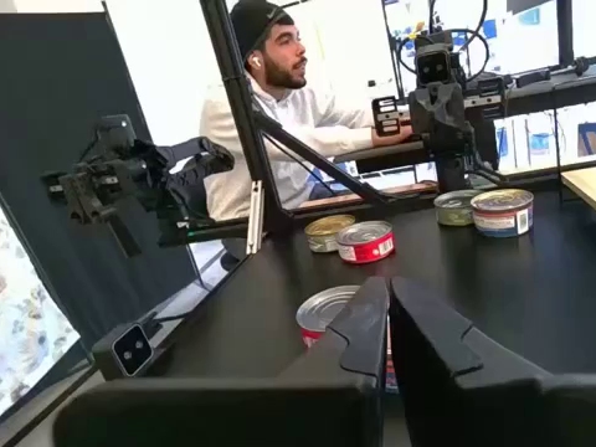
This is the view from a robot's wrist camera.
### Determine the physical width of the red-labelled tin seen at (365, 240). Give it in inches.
3.0 inches.

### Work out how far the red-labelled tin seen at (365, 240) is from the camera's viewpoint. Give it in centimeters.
56.7 centimeters.

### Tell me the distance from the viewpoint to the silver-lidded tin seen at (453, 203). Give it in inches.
25.2 inches.

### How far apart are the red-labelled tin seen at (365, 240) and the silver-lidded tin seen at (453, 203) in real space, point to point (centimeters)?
16.8 centimeters.

